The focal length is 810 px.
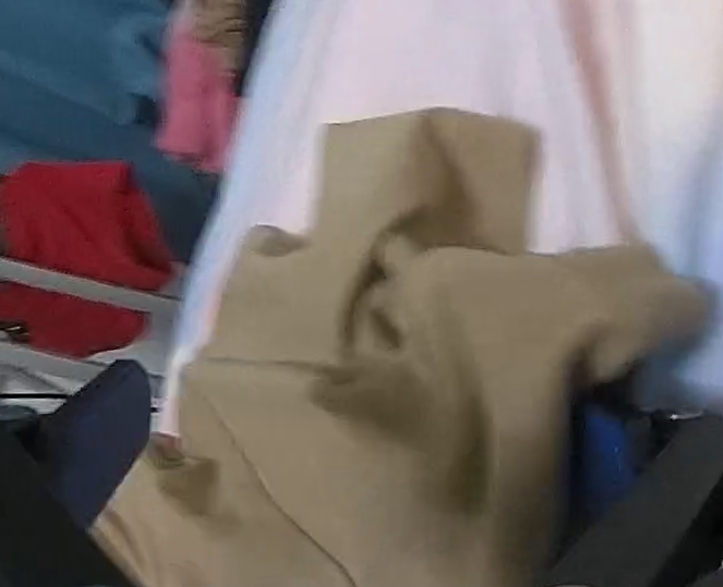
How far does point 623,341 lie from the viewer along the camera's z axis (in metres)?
0.117

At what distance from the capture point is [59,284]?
1122 millimetres

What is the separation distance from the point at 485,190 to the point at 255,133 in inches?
9.48

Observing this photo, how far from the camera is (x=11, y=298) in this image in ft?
3.737

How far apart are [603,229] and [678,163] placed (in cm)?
2.2

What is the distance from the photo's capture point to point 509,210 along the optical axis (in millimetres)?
163

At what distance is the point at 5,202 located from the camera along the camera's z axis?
1070 mm

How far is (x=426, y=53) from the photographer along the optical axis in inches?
9.30

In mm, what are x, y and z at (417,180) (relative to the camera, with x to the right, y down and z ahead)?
(12, -23, 167)

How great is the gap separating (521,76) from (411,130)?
0.031m

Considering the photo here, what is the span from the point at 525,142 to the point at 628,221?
0.029 m

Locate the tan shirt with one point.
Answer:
(413, 358)

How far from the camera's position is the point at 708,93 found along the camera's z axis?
0.439 ft

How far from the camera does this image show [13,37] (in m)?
1.245

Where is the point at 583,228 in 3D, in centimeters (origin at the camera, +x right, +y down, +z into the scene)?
(4.5, -1.3, 16.1)
